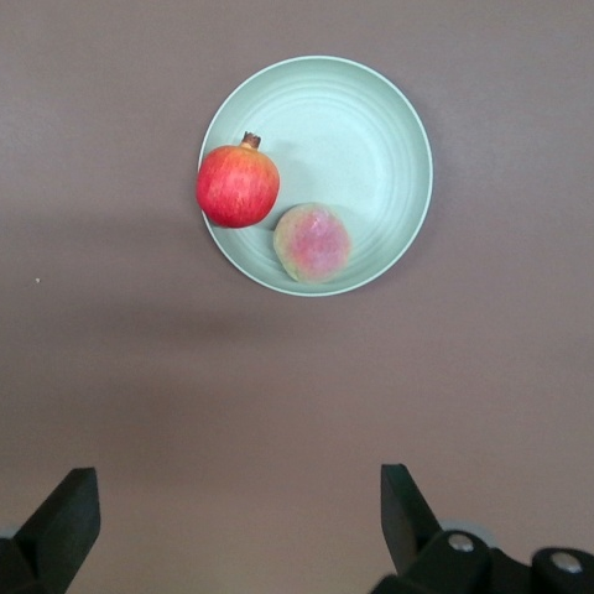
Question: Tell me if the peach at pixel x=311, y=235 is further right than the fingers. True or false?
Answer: True

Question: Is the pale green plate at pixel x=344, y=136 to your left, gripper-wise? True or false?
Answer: False

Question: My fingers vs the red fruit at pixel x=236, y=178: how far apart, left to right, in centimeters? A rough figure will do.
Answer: 2 cm left

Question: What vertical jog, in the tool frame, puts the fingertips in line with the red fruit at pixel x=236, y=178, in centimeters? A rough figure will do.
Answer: 14 cm up

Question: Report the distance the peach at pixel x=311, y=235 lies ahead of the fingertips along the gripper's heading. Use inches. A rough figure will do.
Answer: 11 in

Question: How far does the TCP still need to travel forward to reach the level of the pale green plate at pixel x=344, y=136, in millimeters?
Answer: 325 mm

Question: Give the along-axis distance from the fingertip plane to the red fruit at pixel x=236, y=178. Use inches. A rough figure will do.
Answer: 12 in

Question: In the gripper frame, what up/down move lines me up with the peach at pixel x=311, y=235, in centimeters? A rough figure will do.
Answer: 9 cm up

